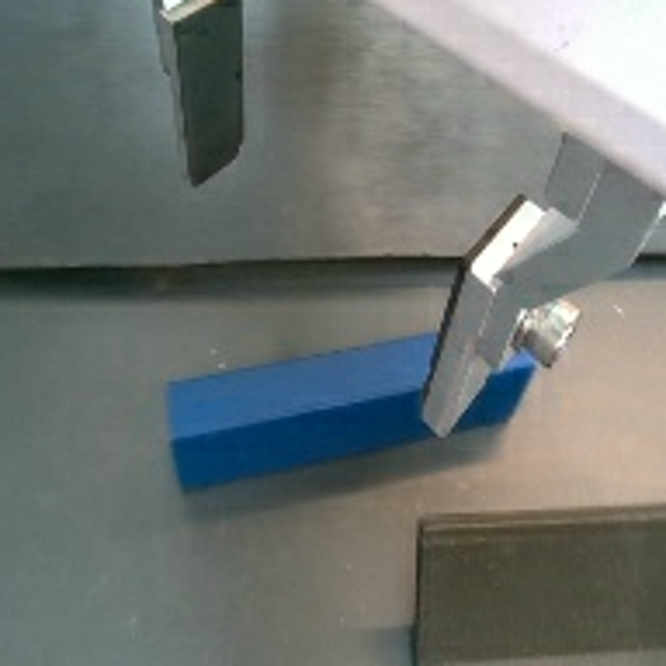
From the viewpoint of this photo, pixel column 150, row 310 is 0.267 m away.
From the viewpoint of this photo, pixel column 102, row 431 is 0.231 m away.
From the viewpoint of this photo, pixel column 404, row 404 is 0.224 m away.
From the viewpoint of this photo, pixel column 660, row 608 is 0.201 m away.
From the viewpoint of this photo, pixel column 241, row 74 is 0.166 m away.
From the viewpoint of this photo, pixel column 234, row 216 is 0.272 m away.
